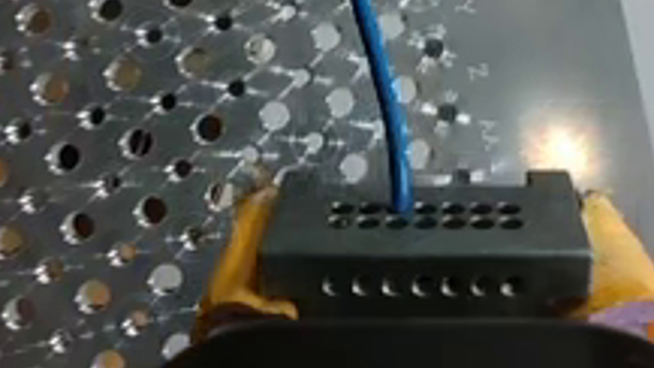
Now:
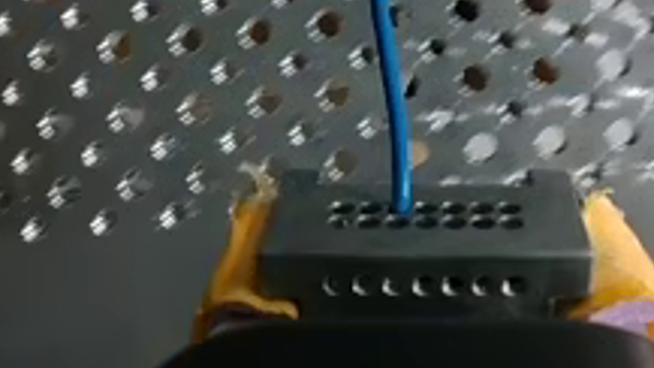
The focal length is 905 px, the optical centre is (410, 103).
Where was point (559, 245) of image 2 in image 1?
on the gripper
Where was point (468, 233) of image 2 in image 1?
on the gripper
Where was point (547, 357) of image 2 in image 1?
on the gripper
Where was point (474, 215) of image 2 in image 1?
on the gripper
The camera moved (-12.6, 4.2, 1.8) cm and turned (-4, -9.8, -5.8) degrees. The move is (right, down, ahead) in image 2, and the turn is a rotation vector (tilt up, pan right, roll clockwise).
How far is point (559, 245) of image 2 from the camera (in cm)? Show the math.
Match in image 1: it moves with the camera, so can't triangulate
Estimated depth ≈ 11.0 cm
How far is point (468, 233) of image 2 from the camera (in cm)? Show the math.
Match in image 1: it moves with the camera, so can't triangulate
Estimated depth ≈ 11.2 cm
